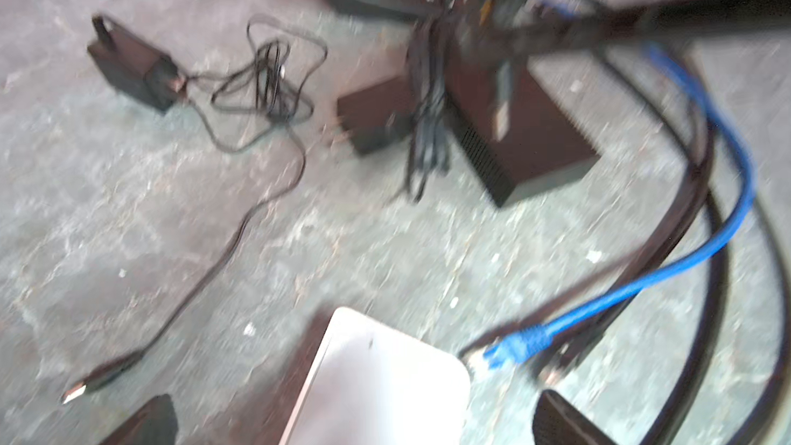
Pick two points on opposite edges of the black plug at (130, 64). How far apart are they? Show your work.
Actual size ≈ 3.9 cm
Edges: (116, 89), (145, 42)
Size in the image = √((145 − 116)² + (89 − 42)²) = 55 px
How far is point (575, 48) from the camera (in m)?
0.093
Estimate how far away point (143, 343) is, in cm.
18.9
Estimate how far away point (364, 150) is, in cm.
25.2
